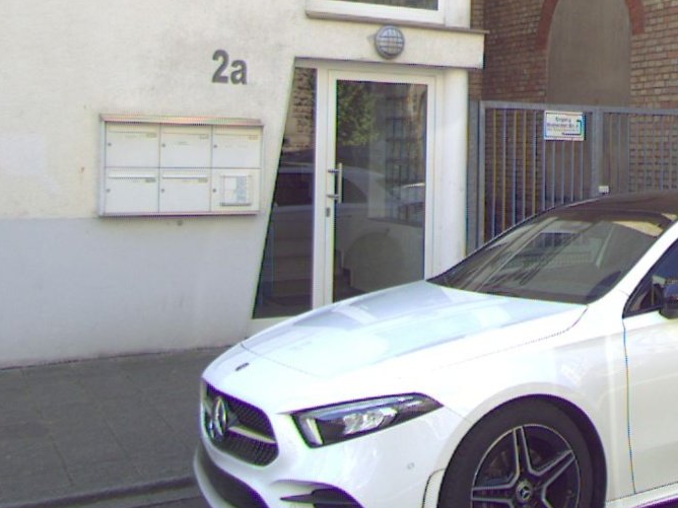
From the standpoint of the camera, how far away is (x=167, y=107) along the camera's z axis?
7.90 m

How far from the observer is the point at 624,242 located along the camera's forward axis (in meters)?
4.22

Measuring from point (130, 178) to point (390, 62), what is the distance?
237cm

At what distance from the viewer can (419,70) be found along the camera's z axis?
879cm

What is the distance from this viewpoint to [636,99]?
450 inches

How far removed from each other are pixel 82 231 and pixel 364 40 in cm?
261

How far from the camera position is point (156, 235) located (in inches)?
314

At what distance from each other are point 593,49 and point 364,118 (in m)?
3.57

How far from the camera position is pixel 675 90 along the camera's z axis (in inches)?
425

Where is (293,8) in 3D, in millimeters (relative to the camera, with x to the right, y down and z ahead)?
(-355, -1898, 8145)

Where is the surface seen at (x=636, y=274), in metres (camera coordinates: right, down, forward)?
(1.25, 0.09, 4.11)

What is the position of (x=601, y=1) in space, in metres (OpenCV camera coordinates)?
(3.25, -3.03, 12.00)

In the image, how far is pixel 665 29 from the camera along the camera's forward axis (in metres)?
10.9

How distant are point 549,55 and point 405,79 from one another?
4.09 metres

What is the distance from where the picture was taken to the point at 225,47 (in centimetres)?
799

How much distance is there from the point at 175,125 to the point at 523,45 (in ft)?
24.0

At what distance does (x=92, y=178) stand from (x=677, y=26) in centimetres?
652

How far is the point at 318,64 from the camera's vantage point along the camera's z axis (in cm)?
844
